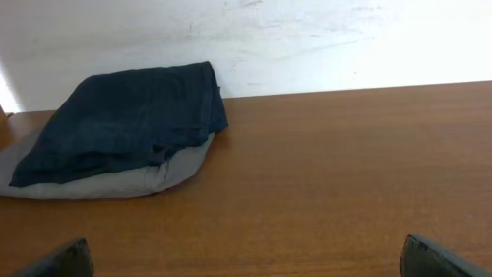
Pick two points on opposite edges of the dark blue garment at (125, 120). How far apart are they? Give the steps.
True size: about 27.3 cm
Opposite edges: (40, 137), (221, 101)
Apparent size = sqrt((221 - 40)^2 + (137 - 101)^2) = 185 px
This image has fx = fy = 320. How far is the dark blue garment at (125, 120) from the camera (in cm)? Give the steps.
Distance from the camera = focal length * true size / apparent size = 320 * 27.3 / 185 = 47.2 cm
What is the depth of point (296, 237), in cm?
31.3
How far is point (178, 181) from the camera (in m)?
0.38
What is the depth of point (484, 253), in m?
0.28
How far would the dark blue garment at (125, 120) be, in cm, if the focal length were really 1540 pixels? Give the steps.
Distance from the camera = focal length * true size / apparent size = 1540 * 27.3 / 185 = 227.3 cm
